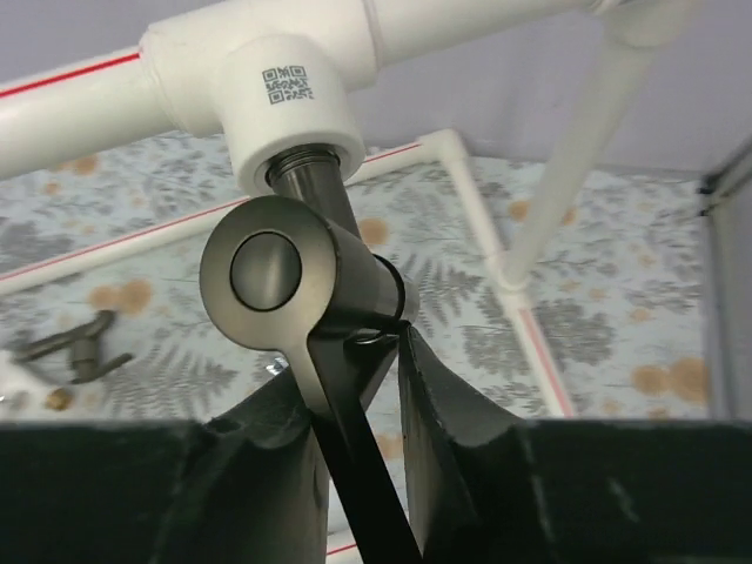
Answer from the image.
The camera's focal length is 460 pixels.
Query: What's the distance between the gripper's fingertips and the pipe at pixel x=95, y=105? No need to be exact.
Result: 4 in
